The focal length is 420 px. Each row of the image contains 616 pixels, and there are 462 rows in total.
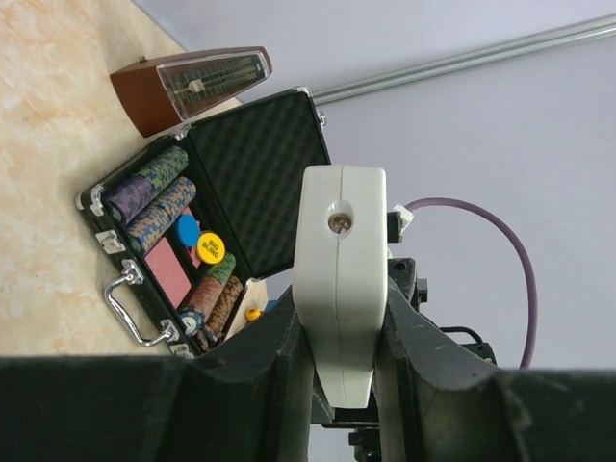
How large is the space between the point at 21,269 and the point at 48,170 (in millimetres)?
112

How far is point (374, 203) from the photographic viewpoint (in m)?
0.096

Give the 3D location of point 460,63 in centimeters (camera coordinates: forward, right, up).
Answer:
(91.5, 34.7, 38.2)

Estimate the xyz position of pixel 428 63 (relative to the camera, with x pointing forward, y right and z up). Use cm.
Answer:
(93.4, 27.9, 38.6)

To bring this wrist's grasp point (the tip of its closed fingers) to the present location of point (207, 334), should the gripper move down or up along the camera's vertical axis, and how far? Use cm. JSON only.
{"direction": "down", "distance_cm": 13.3}

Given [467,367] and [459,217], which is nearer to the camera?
[467,367]

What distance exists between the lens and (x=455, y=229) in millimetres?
885

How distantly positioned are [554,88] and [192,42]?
0.760 meters

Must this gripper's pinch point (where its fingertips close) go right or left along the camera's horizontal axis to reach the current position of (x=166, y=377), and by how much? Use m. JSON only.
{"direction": "left", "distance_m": 0.025}

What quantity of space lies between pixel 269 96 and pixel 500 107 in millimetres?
546

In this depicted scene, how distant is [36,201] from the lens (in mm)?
441

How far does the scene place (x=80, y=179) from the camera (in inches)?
19.69

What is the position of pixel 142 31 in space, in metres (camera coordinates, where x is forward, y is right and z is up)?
(0.668, -0.256, 0.312)

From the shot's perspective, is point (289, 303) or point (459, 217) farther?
point (459, 217)

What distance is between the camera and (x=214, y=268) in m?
0.676

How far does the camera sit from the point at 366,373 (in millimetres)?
129

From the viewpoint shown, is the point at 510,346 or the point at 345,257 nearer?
the point at 345,257

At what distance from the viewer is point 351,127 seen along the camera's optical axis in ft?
3.276

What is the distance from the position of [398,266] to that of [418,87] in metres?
0.801

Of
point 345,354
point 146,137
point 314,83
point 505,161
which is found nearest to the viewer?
point 345,354

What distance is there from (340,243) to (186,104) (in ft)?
1.833

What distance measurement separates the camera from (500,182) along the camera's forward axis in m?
0.869

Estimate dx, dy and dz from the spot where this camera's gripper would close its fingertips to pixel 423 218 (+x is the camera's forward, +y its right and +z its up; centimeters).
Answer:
(76.2, 24.5, 4.8)

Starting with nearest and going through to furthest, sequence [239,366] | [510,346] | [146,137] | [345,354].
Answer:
[239,366], [345,354], [146,137], [510,346]

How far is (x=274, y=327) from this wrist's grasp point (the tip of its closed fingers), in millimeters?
50

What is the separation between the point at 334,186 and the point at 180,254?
1.837 ft

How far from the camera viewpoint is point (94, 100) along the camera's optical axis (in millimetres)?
543
